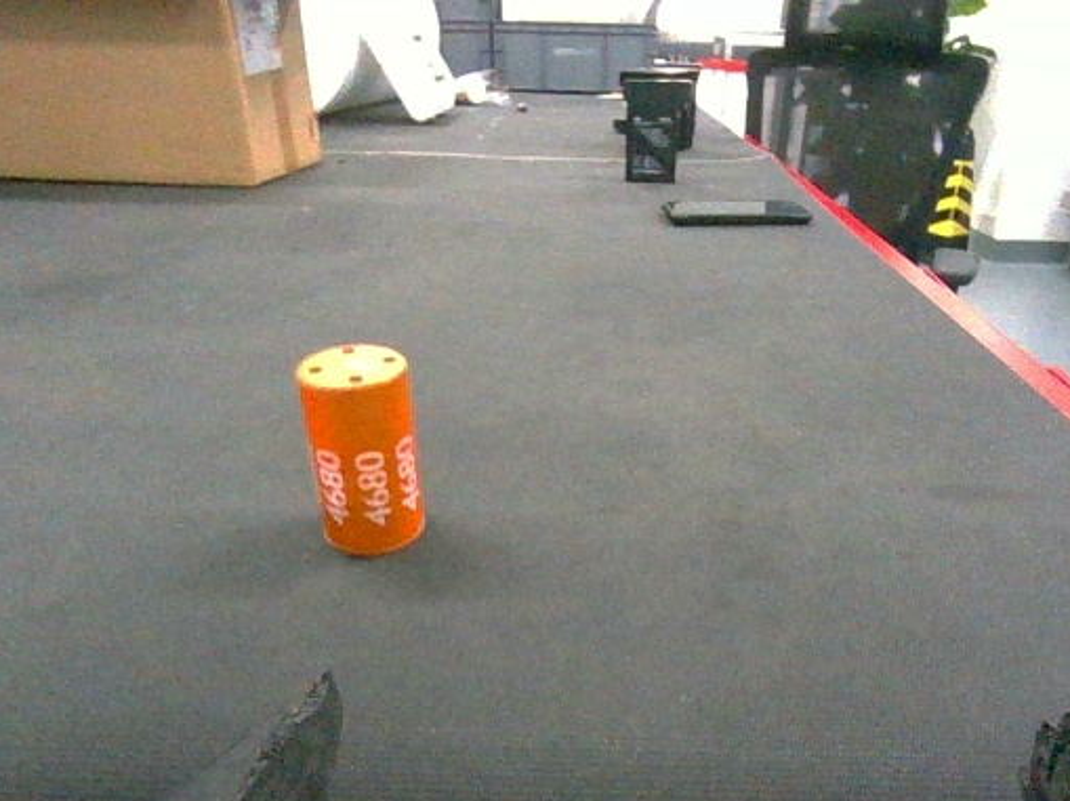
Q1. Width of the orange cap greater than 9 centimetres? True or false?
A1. false

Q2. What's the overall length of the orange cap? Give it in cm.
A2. 9.0 centimetres

